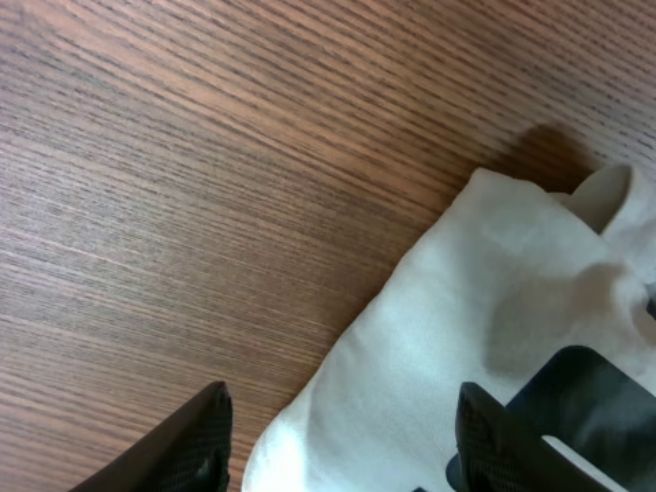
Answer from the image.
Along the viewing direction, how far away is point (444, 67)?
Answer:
0.12 m
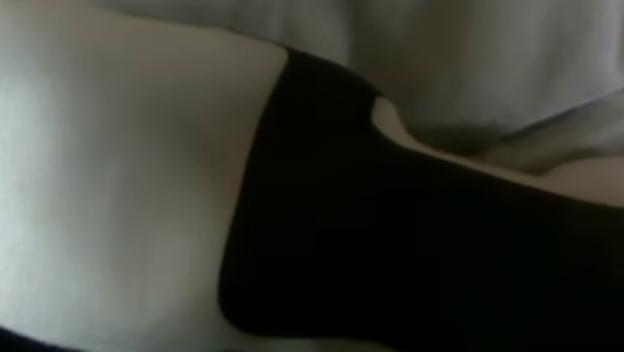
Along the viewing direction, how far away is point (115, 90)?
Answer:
0.05 m
